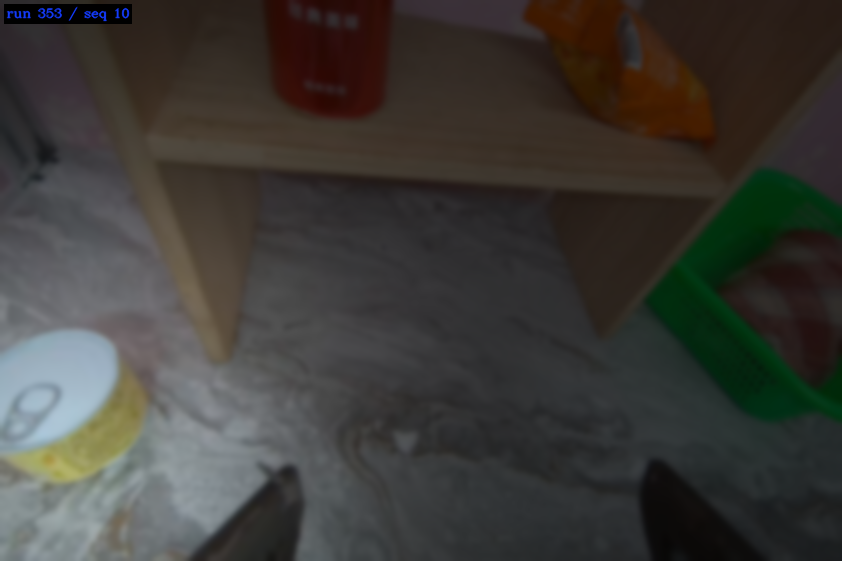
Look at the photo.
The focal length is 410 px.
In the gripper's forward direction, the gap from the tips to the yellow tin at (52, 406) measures 4.7 inches.
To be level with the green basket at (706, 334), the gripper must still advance 11.8 inches.
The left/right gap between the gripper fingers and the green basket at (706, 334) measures 10.2 inches right.
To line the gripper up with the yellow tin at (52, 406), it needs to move 10.2 inches left.
